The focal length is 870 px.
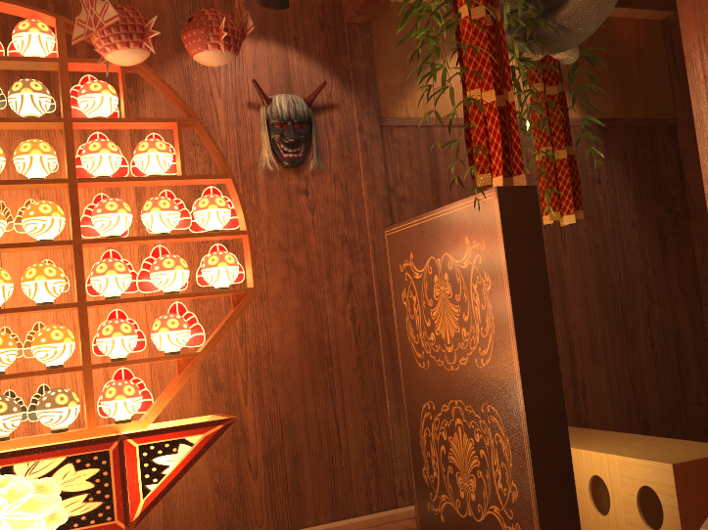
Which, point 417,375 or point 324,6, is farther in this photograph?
point 324,6

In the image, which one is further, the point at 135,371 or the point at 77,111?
the point at 135,371

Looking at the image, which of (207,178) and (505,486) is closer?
(505,486)

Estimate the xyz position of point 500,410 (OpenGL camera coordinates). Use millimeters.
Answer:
(452, -449, -2645)

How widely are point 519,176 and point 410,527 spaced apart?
70.7 inches

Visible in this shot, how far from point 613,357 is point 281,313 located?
6.07ft

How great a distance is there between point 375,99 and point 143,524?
221 centimetres

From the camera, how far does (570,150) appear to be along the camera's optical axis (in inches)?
143

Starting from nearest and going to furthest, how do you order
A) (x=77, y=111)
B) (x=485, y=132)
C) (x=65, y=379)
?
(x=485, y=132), (x=77, y=111), (x=65, y=379)

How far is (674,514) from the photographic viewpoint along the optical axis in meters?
2.67

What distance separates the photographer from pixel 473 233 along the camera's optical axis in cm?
272

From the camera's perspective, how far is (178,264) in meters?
3.27

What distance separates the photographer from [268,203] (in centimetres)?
407

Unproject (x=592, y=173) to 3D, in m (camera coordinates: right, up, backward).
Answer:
(1.33, 0.51, -4.70)

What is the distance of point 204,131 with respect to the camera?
11.1 feet

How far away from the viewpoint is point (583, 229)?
464 cm

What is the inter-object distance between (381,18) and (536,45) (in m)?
1.70

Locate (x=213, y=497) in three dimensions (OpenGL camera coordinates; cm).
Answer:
(-59, -100, -384)

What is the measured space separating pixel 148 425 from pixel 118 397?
15cm

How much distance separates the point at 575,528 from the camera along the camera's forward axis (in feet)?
8.35

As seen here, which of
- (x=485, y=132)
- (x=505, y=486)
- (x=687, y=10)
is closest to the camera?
(x=687, y=10)

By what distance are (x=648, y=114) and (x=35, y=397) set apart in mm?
3552

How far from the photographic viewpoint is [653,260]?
15.7ft
